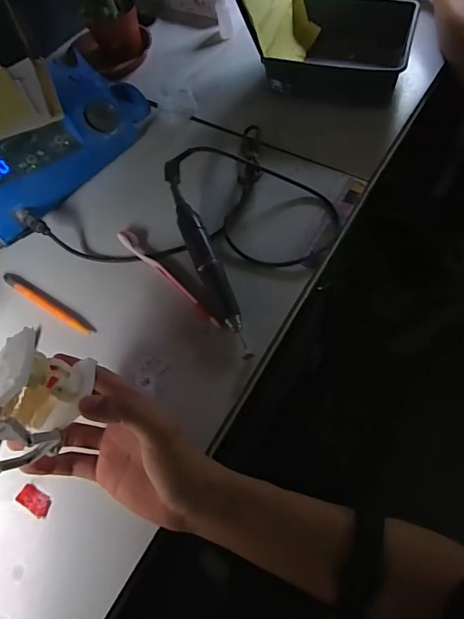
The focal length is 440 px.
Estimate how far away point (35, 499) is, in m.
0.364
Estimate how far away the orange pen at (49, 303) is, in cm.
46.2
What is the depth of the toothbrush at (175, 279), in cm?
46.2
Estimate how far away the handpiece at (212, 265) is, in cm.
46.5
